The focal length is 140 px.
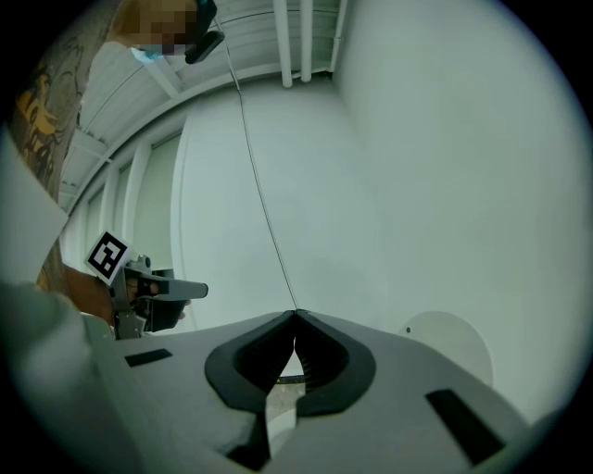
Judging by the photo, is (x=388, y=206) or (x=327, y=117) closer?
(x=388, y=206)

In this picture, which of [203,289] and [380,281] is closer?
[203,289]

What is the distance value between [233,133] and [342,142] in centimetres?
87.7

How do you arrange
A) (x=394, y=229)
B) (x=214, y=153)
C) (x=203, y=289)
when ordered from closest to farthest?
(x=203, y=289), (x=394, y=229), (x=214, y=153)

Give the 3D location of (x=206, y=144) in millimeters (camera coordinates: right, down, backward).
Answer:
(-762, -771, -928)

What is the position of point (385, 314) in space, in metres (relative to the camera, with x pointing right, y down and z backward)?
(0.624, 0.548, -0.812)

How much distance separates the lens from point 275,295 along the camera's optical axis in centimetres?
82.6

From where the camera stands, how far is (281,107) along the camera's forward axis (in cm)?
95.8

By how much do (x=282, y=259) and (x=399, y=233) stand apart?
72.2cm

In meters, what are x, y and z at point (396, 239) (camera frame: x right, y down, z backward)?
(0.603, 0.017, -0.748)

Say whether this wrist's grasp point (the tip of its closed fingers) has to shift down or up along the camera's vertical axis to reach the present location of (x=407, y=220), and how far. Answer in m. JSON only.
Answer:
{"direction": "up", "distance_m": 0.138}

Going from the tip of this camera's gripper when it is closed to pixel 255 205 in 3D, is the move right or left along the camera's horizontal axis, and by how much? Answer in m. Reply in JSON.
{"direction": "left", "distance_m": 0.264}

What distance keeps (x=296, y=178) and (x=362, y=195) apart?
0.462 m

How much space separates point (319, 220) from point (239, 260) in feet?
1.851

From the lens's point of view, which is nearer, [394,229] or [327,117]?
[394,229]

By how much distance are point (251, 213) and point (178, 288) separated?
0.750 meters

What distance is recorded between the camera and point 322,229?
33.94 inches

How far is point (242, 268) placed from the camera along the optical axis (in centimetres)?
84.1

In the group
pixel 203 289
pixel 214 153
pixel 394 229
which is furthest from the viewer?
pixel 214 153

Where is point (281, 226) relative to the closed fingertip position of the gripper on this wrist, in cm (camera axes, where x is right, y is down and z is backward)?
(-9.1, -11.6, -75.7)

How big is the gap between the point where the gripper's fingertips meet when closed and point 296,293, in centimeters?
77.9

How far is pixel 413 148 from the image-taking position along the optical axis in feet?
1.564

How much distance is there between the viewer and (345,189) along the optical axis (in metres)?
0.887

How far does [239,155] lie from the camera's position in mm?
913

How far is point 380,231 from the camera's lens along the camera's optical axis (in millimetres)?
862

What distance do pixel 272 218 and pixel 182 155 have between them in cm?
104.0

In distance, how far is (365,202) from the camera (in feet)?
2.885
